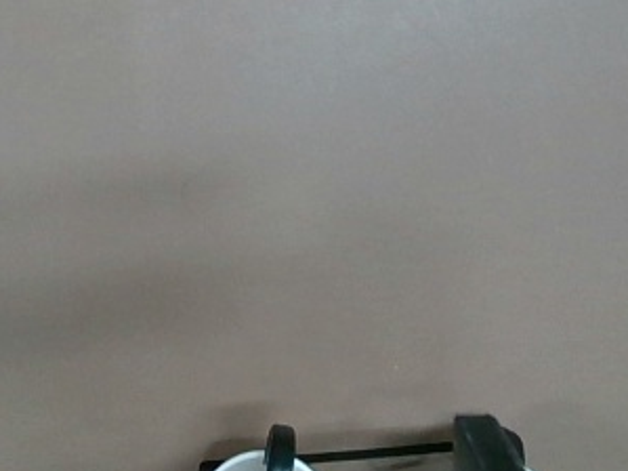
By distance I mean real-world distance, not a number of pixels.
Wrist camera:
The segment joining the spot at pixel <162, 413> and the spot at pixel <101, 369> has a length of 6 cm.
Measured in 3D, the distance from the spot at pixel <463, 95> to the spot at pixel <278, 360> is 24 cm.
The z-distance from the camera to the spot at pixel <490, 232> is 62 cm.
The actual distance between the spot at pixel <490, 232> and the spot at pixel <545, 371> is close to 12 cm.
The spot at pixel <101, 369> is at a depth of 63 cm.
From the viewpoint of this photo, the spot at pixel <278, 360> is 64 cm away.
Looking through the camera, the spot at pixel <463, 95> is about 60 cm away.
